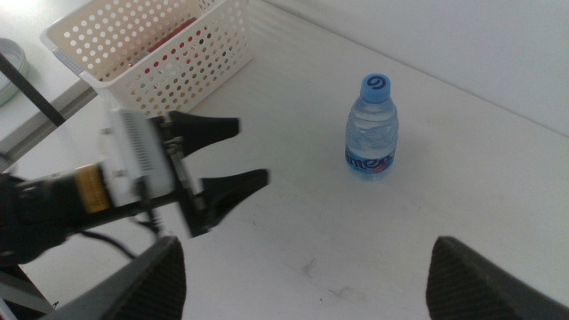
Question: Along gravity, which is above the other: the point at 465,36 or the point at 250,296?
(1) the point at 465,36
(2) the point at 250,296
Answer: (1) the point at 465,36

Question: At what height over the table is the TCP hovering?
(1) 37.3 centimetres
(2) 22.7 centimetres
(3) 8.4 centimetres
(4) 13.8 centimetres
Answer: (1) 37.3 centimetres

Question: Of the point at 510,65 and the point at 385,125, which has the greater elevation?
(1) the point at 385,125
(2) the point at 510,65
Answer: (1) the point at 385,125

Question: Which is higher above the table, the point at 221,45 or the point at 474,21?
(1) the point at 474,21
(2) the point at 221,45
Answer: (1) the point at 474,21

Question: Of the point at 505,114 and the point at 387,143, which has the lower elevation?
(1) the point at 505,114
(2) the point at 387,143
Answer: (1) the point at 505,114

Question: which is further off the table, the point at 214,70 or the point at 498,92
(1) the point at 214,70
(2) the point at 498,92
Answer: (1) the point at 214,70

